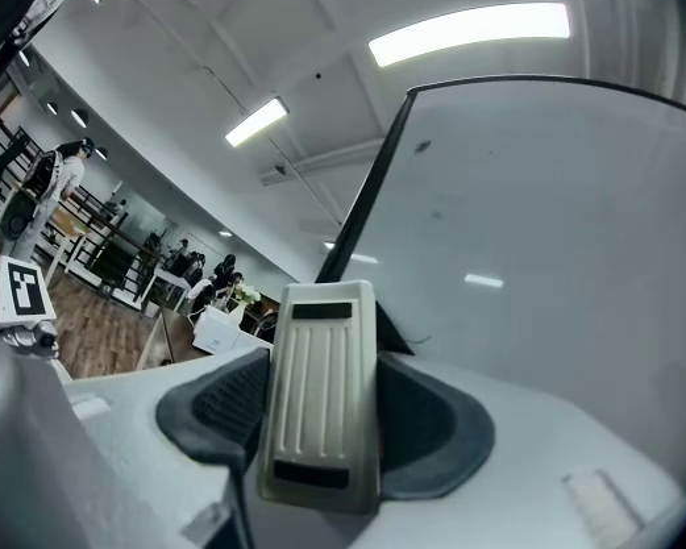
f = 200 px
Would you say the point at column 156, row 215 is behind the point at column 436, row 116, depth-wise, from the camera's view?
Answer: yes
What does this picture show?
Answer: A gripper holds a ribbed, rounded rectangular object between its two fingers, with a large pale panel to the right and people in an office-like room in the background.
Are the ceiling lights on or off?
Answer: The ceiling lights are on.
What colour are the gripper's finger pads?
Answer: Black or dark grey
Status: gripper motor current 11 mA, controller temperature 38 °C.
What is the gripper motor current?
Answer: The gripper motor current is 11 mA.
